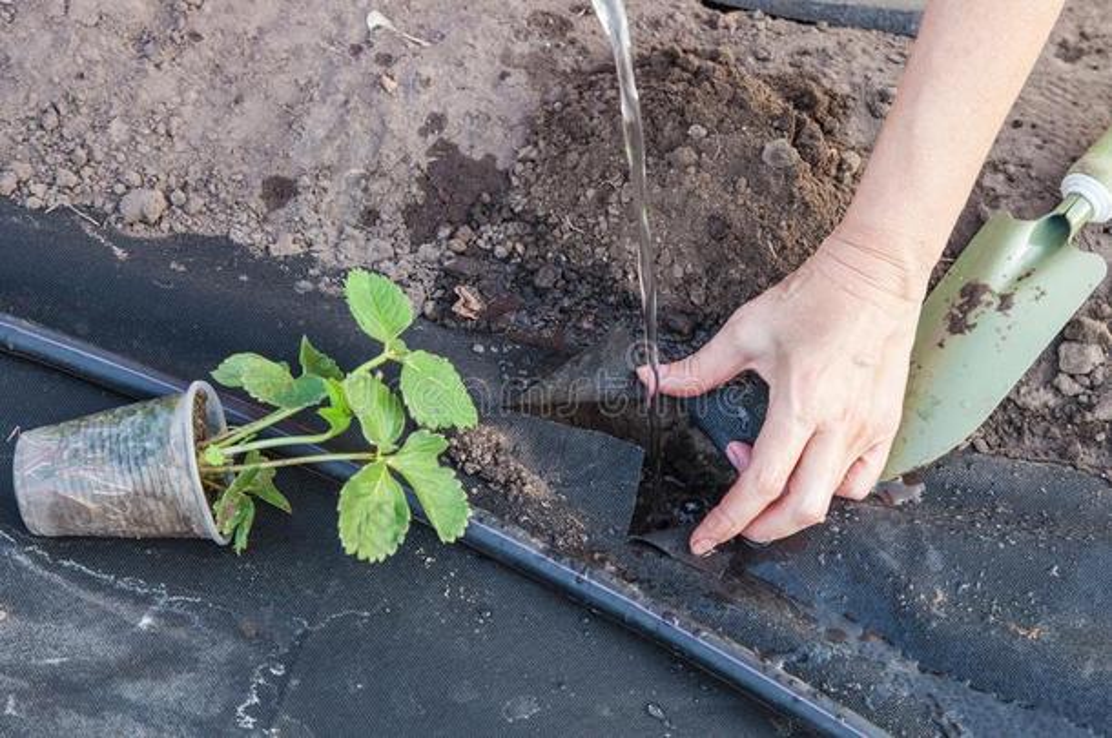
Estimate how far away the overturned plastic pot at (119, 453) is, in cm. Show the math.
Endpoints: (20, 434), (224, 432)
True span ≈ 8.9 cm
Span in the image = √((224 - 20)² + (434 - 432)²) = 204 px
Focal length ≈ 2020 px
Depth = focal length · true span / span in the image = 2020 · 8.9 / 204 = 88.1 cm
